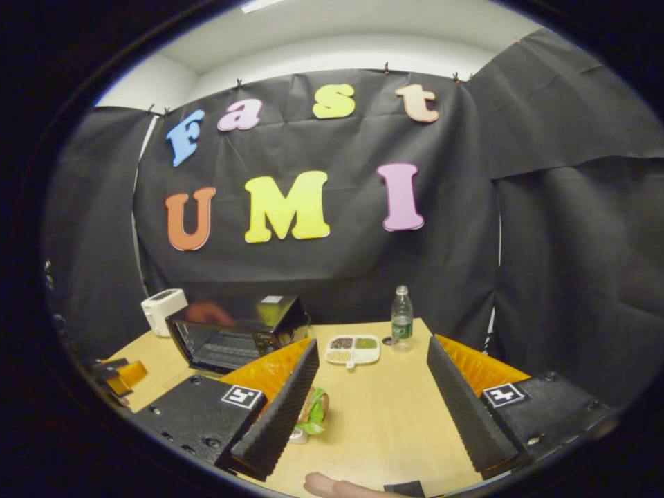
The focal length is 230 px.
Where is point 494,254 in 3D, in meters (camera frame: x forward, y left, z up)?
(0.765, -0.690, -0.026)

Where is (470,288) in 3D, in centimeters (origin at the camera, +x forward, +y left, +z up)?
(81.3, -59.4, -19.4)

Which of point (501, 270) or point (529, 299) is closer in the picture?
point (529, 299)

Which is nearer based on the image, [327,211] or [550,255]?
[550,255]

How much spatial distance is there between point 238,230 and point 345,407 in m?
0.795

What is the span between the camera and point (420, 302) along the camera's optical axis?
0.864m

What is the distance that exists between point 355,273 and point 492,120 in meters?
0.991

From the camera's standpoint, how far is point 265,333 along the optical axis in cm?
41.6

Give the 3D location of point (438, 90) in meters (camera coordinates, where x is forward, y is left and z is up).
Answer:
(0.751, -0.486, 0.925)

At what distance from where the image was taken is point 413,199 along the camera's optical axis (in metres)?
0.814

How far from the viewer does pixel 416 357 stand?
0.525 m

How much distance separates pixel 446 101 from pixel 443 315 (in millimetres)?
1179

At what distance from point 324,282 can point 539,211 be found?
2.810 ft

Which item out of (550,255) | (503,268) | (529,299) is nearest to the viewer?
(550,255)

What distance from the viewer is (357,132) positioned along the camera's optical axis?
0.822 metres

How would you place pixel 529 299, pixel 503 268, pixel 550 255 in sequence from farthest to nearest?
pixel 503 268 → pixel 529 299 → pixel 550 255

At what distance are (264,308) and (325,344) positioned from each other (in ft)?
0.856

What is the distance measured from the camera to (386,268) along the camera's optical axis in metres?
0.861

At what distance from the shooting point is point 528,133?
43.5 cm

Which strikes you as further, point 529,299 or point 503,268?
point 503,268

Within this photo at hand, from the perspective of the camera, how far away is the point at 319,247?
34.23 inches

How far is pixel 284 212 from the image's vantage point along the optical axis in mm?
869

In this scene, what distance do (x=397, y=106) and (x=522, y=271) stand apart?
3.141 feet
